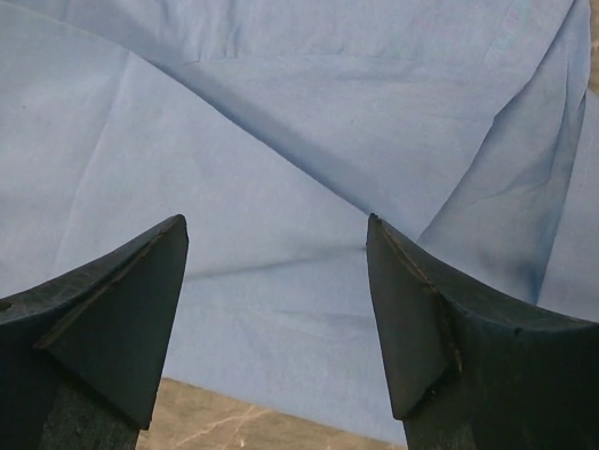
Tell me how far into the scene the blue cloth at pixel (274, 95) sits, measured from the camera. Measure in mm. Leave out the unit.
254

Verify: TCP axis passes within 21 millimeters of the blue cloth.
Nope.

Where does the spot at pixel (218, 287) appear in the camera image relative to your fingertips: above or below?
Below.

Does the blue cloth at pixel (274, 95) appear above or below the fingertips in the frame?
Above.

